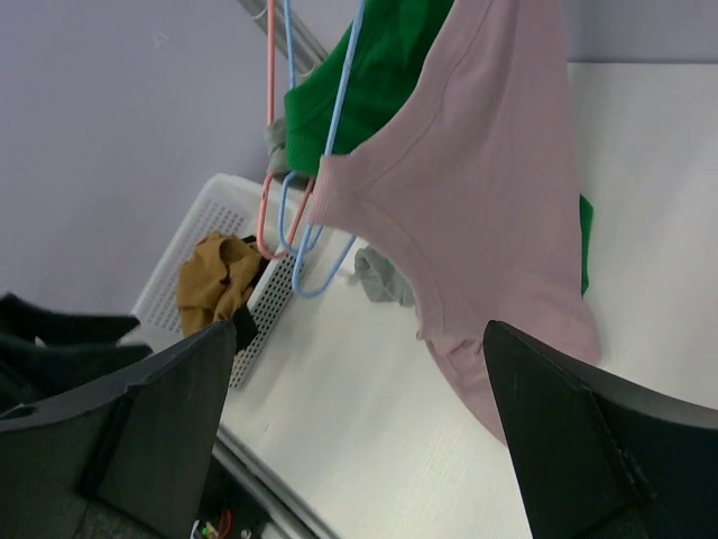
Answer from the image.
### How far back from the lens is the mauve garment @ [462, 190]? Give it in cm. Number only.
34.9

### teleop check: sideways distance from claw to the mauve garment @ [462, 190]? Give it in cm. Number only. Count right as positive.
8.1

